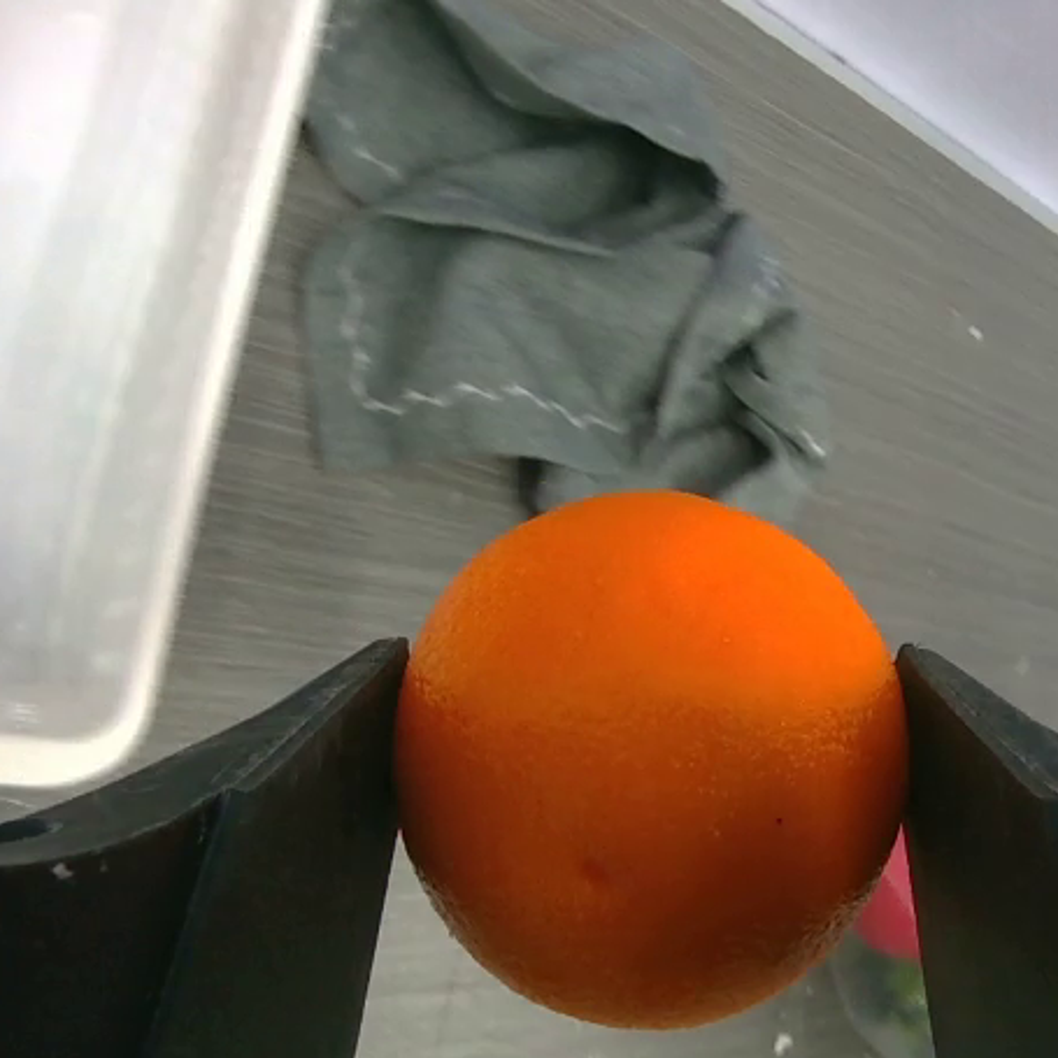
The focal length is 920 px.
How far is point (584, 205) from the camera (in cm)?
36.4
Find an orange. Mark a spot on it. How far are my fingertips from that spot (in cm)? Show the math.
Where the fingertips would meet: at (645, 666), depth ≈ 14.9 cm
Orange: at (649, 754), depth ≈ 10.4 cm
Forward = object depth - fingertip depth = 10.4 - 14.9 = -4.5 cm
Right of the fingertips ≈ 0.1 cm
Down from the fingertips ≈ 0.5 cm
Total distance = √(forward² + right² + down²) = √((-4.5)² + 0.1² + 0.5²) = 4.5 cm
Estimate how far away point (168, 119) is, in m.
0.304
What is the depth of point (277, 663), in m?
0.313
